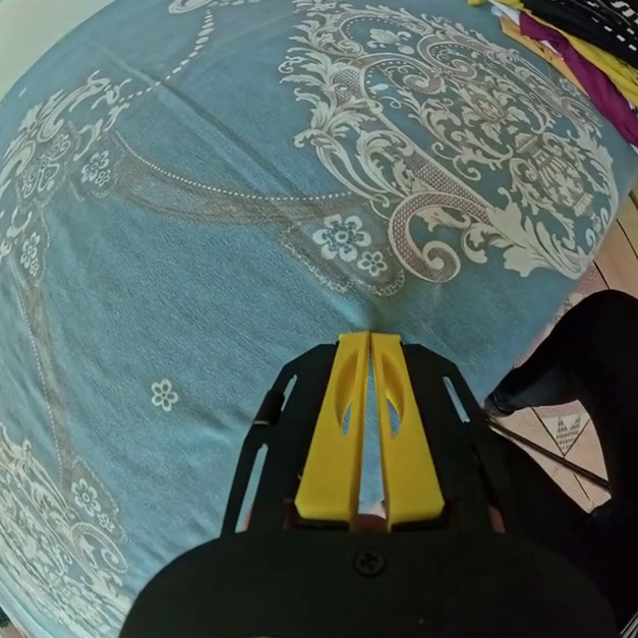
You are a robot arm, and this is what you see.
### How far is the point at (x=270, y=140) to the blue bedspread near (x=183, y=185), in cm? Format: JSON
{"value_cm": 7.1}

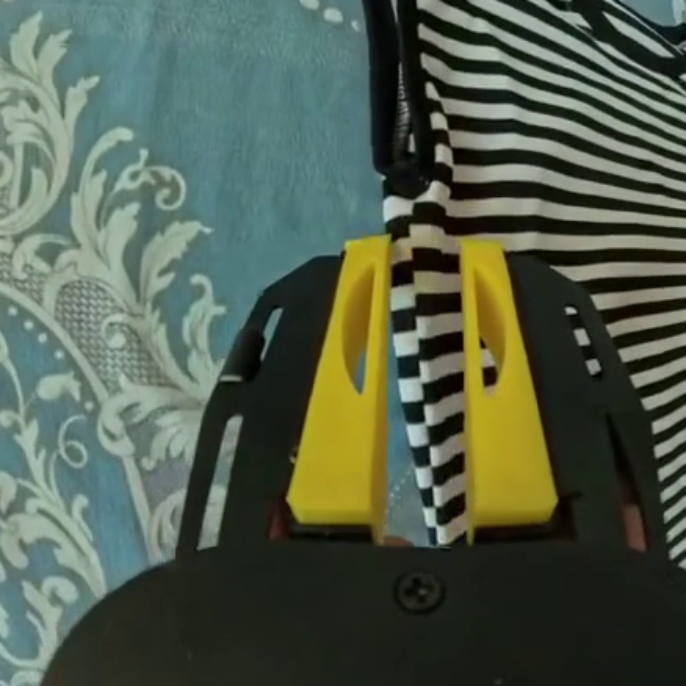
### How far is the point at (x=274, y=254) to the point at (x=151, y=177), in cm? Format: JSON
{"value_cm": 5.7}

